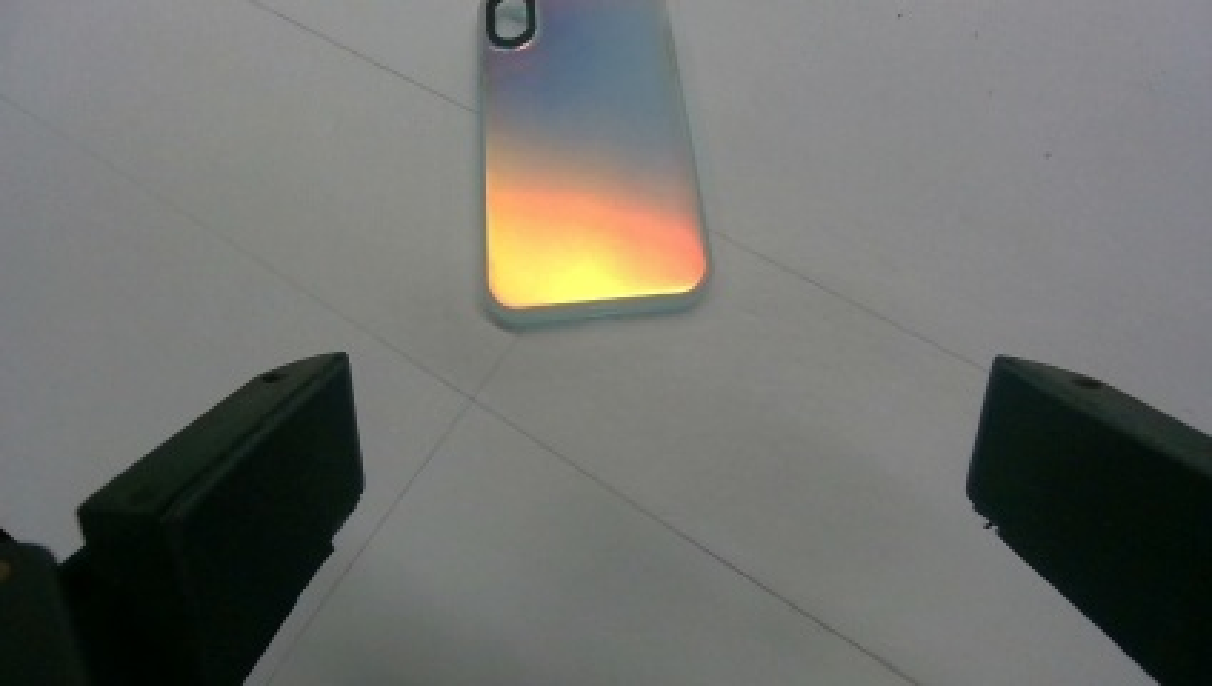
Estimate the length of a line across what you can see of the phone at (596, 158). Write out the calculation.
True span ≈ 7.5 cm
Edges: (485, 163), (690, 155)
Span in the image = √((690 - 485)² + (163 - 155)²) = 205 px
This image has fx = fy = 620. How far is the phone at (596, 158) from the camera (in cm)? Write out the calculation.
Distance = focal length · true span / span in the image = 620 · 7.5 / 205 = 22.7 cm
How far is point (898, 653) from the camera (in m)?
0.165
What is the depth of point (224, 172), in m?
0.233
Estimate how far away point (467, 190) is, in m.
0.226
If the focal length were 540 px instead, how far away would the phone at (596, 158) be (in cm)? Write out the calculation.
Distance = focal length · true span / span in the image = 540 · 7.5 / 205 = 19.8 cm
